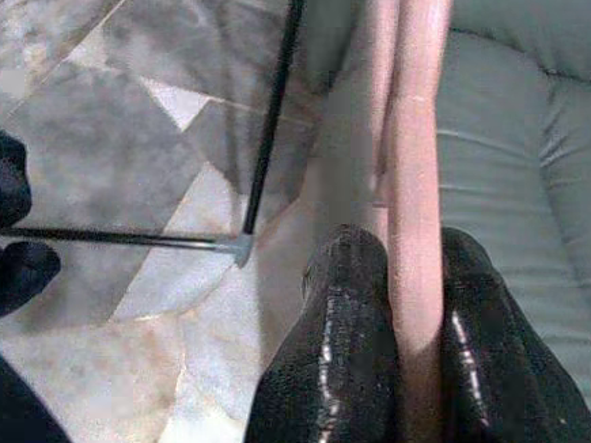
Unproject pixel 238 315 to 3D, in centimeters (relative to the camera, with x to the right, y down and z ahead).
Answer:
(-8.2, 14.0, 82.0)

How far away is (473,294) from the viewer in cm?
6.9

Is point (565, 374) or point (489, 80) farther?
point (489, 80)

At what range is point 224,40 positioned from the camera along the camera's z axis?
3.540 feet

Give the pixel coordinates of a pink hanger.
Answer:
(415, 101)

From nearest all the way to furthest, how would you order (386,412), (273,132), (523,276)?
(386,412)
(523,276)
(273,132)

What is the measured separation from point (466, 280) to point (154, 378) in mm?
746

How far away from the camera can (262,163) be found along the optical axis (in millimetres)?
810

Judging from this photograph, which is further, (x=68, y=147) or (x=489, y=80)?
(x=68, y=147)

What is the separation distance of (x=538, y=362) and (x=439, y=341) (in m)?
0.012

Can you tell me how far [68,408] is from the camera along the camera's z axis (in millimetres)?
719

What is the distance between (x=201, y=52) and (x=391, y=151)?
1.034 metres

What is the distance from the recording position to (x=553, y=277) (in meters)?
0.485

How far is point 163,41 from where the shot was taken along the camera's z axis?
1034 mm

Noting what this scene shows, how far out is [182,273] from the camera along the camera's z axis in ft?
2.743

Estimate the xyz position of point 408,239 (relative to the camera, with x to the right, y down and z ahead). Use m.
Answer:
(0.015, 0.002, 0.070)

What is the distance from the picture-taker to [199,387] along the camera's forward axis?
763 mm
